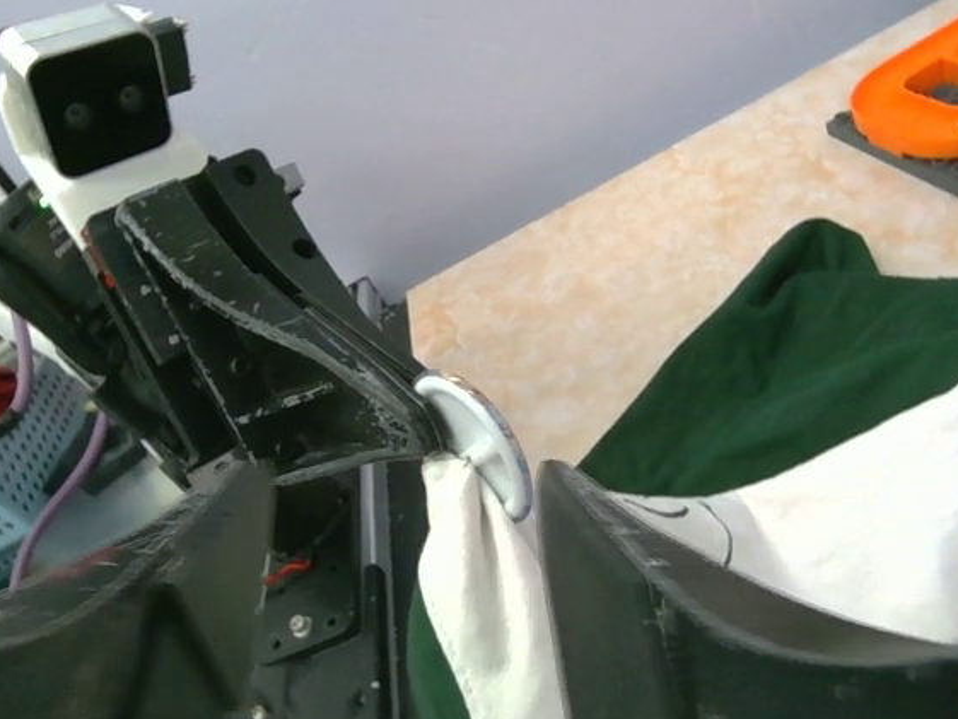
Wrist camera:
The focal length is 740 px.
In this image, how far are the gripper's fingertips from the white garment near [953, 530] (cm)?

25.9cm

